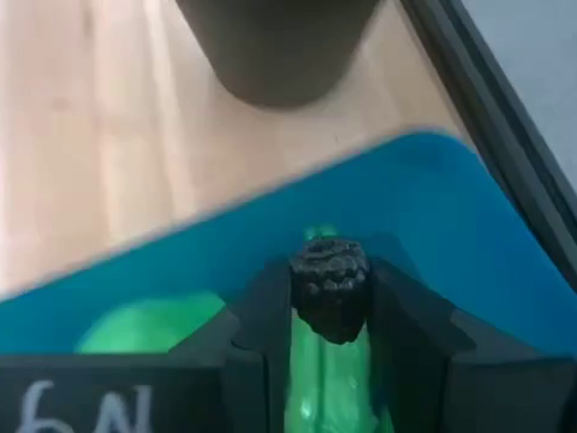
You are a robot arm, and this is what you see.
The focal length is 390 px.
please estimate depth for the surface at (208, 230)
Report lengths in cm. The camera is 14.6 cm from the surface at (208, 230).
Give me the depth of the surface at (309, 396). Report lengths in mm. About 139 mm.
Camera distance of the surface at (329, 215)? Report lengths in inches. Roughly 6.5 in.
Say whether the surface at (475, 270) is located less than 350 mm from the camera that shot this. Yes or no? yes
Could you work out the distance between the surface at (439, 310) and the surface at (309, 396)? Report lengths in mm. About 84 mm apart.
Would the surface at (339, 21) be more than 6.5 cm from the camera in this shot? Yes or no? yes
